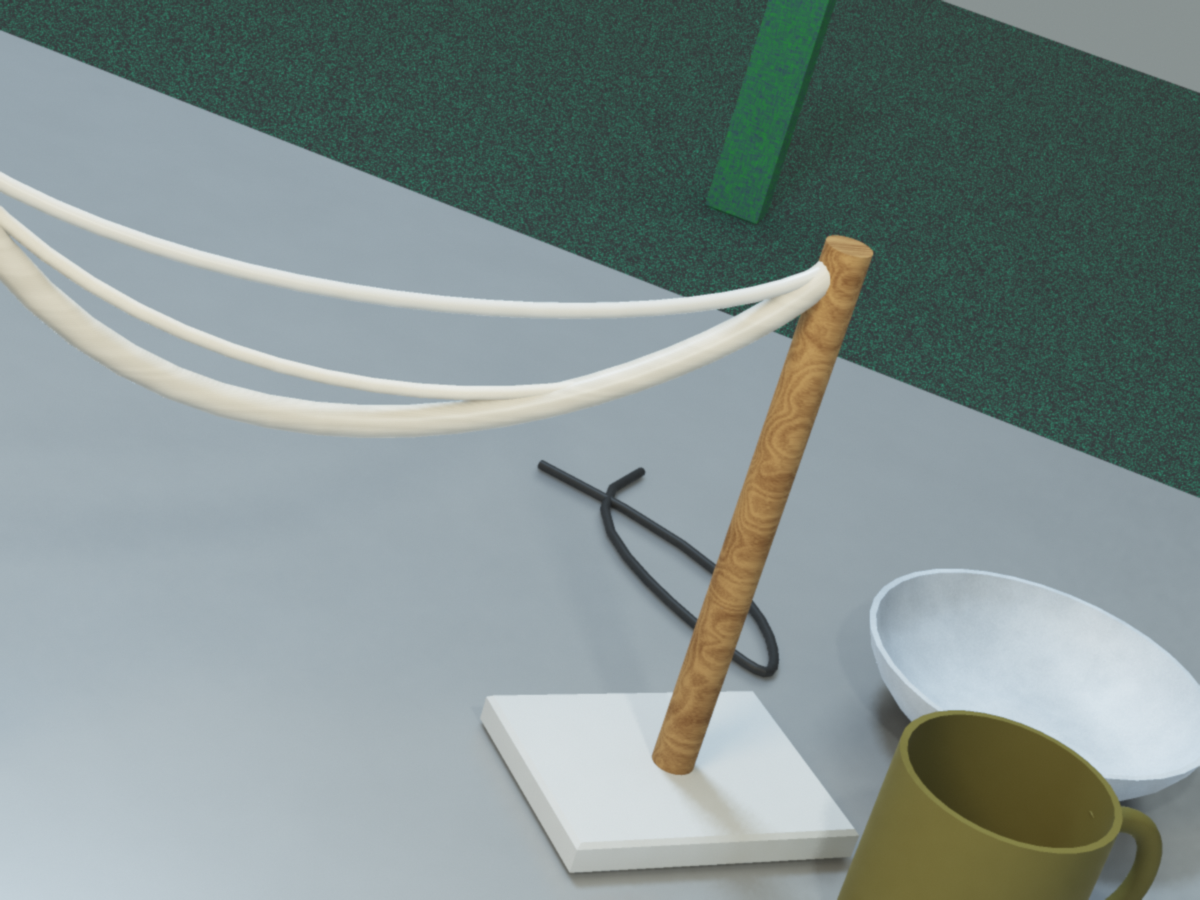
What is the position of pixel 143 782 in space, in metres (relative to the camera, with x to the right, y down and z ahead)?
(-0.172, 0.125, 0.891)

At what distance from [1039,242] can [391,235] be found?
9.552 feet

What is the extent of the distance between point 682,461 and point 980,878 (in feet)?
1.433

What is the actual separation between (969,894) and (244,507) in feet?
1.315

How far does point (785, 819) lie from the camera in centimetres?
95.7

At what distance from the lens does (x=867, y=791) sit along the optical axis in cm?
102.0

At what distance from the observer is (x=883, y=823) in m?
0.884

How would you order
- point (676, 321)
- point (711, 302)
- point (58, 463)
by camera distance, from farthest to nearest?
point (676, 321) → point (58, 463) → point (711, 302)

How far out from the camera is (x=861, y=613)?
1.159 meters

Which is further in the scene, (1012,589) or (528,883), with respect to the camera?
(1012,589)

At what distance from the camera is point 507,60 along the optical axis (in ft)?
14.025

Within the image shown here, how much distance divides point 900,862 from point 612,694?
17.6 cm

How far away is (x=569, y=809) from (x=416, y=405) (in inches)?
7.43

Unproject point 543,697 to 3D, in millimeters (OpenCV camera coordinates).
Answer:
(-24, 104, 988)

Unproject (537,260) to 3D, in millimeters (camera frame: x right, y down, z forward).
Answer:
(-38, -116, 1445)

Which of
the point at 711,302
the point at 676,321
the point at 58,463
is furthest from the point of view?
the point at 676,321

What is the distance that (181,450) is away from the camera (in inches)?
44.12

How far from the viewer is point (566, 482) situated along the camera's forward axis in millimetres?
1194

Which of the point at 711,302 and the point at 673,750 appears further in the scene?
the point at 673,750

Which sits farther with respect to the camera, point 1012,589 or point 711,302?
point 1012,589

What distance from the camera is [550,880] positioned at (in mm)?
905

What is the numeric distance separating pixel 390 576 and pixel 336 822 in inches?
7.47

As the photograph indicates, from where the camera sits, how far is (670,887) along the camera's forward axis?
92.1cm
